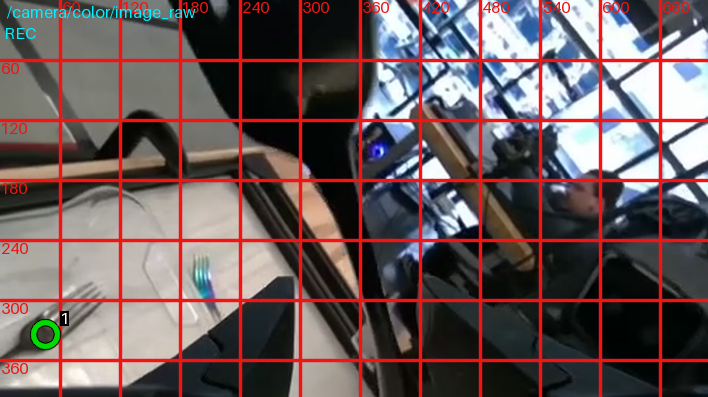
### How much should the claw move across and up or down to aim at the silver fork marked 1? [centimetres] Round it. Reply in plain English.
That's 23 centimetres left and 16 centimetres down.

